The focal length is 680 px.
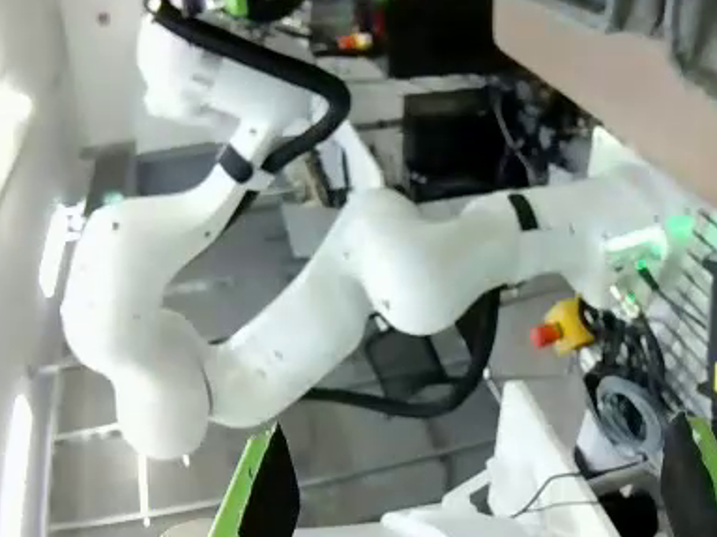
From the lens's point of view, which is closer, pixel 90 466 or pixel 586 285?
pixel 586 285

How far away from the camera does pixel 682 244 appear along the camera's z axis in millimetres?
778

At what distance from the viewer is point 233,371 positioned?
79.2 cm

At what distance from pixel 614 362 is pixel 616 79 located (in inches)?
18.77

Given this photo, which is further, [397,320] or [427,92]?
[427,92]

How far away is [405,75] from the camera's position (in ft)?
5.848

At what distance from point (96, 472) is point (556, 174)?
251.9 cm

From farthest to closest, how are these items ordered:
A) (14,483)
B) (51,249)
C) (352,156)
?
(51,249) > (14,483) > (352,156)

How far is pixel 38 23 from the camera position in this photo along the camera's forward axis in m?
4.652

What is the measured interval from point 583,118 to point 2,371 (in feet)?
9.471

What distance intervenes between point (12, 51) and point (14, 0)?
0.444m

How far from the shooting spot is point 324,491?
3191mm

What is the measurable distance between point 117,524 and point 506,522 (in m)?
2.479

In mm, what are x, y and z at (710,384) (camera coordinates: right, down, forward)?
(408, 137, 723)

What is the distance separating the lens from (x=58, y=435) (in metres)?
3.218

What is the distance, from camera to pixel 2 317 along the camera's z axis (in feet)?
10.763

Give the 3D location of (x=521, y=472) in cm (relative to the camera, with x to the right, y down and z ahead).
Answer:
(27.9, 35.7, 114.3)

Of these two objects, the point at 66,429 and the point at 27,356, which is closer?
the point at 66,429

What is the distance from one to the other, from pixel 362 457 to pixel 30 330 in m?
2.032

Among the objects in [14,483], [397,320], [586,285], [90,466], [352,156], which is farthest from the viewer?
[90,466]

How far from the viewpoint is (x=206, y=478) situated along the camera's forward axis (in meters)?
3.168

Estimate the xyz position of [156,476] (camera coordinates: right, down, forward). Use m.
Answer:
(-0.994, 1.002, 3.155)

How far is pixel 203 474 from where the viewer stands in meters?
3.190
